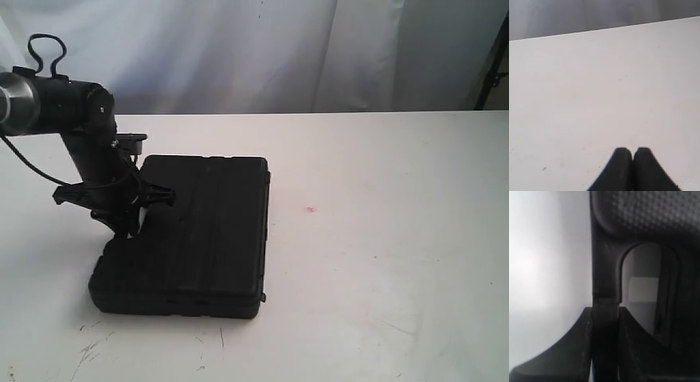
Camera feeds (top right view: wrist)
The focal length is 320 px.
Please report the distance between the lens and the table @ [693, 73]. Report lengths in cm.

48.6 cm

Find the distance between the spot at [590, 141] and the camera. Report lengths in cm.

40.1 cm

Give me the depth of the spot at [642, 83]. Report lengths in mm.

487 mm

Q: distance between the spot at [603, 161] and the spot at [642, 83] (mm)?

164 mm

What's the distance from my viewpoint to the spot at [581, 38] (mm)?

664 mm

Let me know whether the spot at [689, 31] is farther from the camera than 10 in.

Yes

